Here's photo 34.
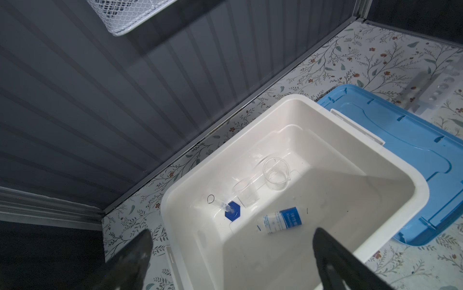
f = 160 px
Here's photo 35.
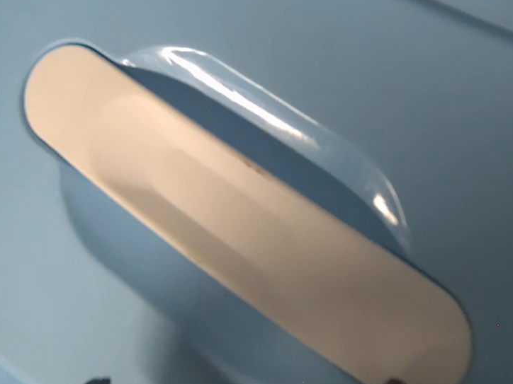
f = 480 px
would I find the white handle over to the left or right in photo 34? Right.
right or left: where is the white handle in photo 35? Right.
